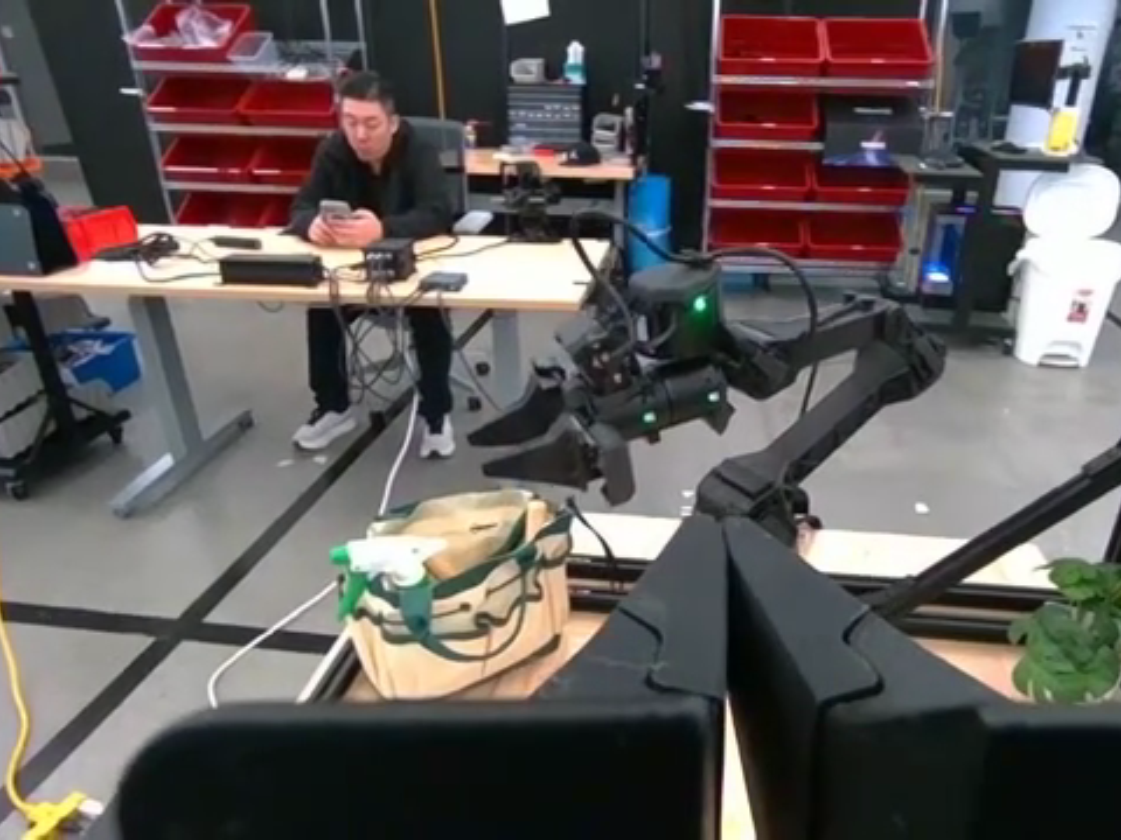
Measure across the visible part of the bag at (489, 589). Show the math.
Physical size ≈ 18.9 cm
Endpoints: (352, 609), (565, 579)
Size in pixels = √((565 - 352)² + (609 - 579)²) = 215 px
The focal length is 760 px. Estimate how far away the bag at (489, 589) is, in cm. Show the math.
Distance = focal length × physical size / size in pixels = 760 × 18.9 / 215 = 66.8 cm
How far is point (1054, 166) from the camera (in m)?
3.48
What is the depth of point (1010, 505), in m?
2.62
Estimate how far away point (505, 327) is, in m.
2.71
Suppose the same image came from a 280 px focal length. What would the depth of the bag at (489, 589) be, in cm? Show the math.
Distance = focal length × physical size / size in pixels = 280 × 18.9 / 215 = 24.6 cm
